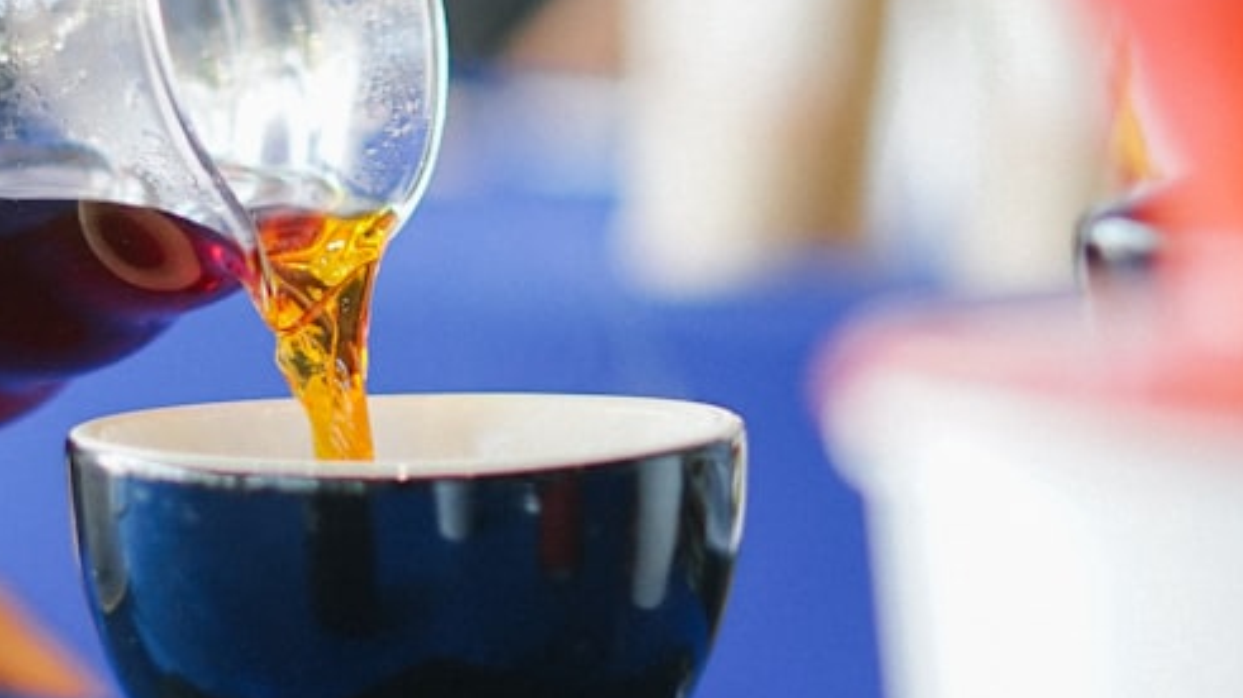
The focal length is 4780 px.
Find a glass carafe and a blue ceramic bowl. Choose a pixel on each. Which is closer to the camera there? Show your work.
Glass carafe: pixel (21, 44), depth ≈ 66.3 cm
Blue ceramic bowl: pixel (408, 618), depth ≈ 59.6 cm
Depths: 59.6 < 66.3
Closer to the camera: blue ceramic bowl
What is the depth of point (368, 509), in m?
0.595
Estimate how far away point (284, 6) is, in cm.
72.4
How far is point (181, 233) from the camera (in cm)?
66.4
